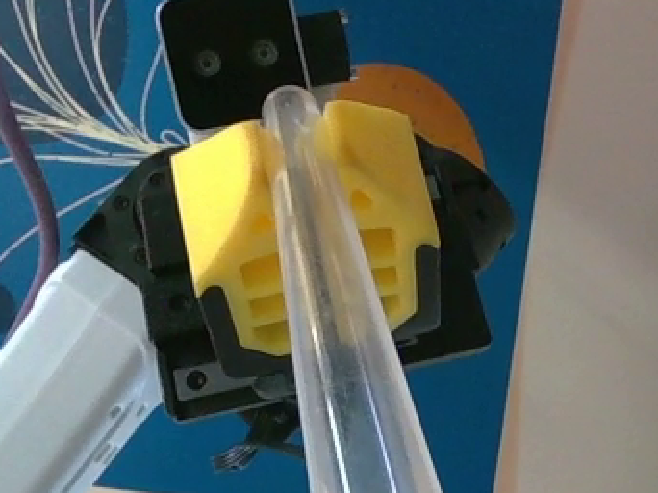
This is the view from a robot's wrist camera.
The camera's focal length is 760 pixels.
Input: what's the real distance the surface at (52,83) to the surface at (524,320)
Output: 34.1 cm
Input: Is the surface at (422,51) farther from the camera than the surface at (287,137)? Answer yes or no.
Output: Yes
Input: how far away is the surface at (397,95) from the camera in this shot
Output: 48.6 cm
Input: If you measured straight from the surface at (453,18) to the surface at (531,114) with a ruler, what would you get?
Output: 7.9 cm
